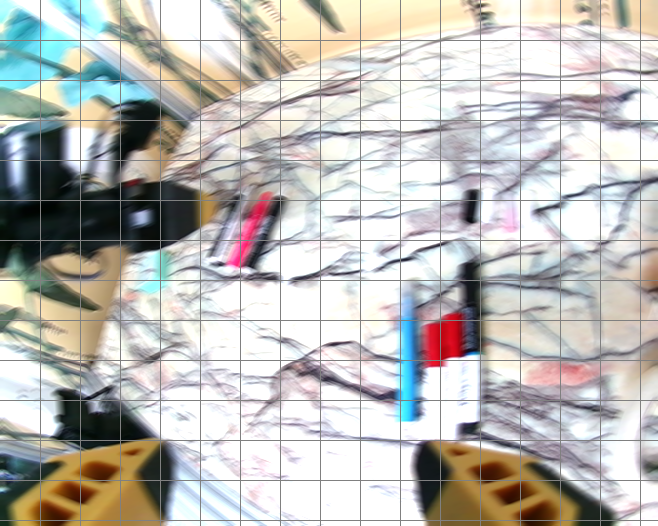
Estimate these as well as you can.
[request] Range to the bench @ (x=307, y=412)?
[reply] about 32.6 cm
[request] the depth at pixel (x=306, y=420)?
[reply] about 32.3 cm
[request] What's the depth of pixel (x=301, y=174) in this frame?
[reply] about 46.9 cm
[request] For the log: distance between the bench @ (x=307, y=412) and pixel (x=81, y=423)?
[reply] about 34.5 cm
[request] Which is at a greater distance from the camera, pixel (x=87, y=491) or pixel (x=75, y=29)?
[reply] pixel (x=75, y=29)
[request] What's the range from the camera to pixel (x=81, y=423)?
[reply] about 39.2 cm
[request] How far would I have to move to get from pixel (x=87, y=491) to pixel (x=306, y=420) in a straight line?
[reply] about 29.2 cm
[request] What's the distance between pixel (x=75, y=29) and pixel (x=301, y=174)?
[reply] about 74.3 cm
